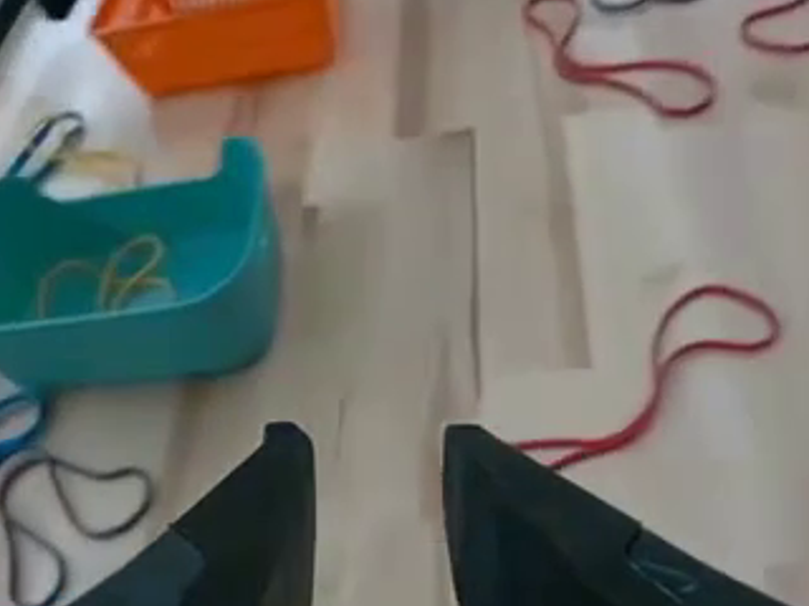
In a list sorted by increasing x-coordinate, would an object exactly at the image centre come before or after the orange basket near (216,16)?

after

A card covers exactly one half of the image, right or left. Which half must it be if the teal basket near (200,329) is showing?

right

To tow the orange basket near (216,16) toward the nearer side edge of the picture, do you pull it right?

no

